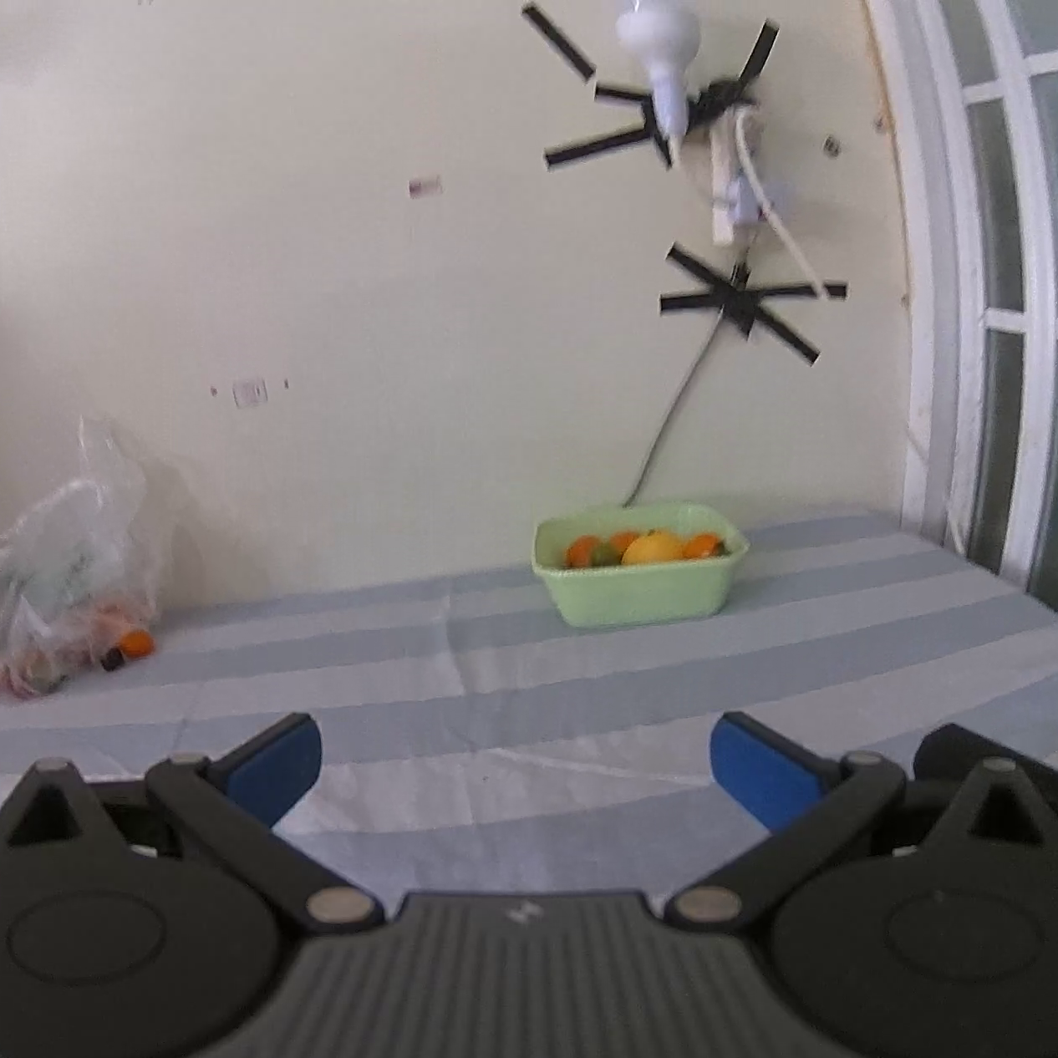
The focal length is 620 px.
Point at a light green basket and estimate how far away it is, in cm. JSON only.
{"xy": [664, 590], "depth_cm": 46.4}
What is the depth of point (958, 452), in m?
0.61
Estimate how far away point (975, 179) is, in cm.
45.0
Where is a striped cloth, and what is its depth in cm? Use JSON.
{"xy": [501, 749], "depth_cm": 36.1}
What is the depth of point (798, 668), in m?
0.39
